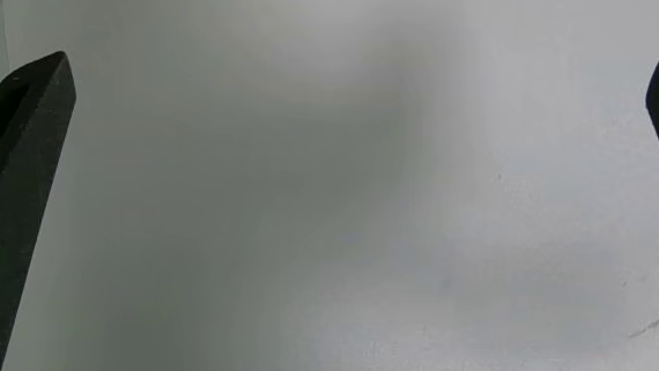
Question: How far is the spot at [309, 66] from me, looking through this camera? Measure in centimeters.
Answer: Estimated at 23.2 centimeters.

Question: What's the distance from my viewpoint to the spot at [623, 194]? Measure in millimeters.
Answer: Close to 231 millimeters.

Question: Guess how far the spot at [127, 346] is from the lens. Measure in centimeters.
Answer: 23.0 centimeters, roughly.

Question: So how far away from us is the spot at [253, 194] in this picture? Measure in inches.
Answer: Estimated at 9.1 inches.

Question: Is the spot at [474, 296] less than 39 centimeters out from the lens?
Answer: yes

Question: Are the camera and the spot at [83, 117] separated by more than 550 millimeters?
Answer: no

